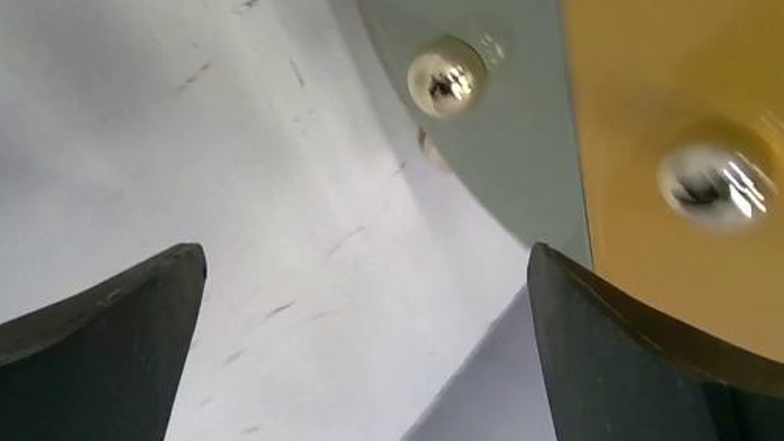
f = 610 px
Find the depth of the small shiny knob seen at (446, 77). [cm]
17.7 centimeters
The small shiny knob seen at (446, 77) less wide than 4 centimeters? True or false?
True
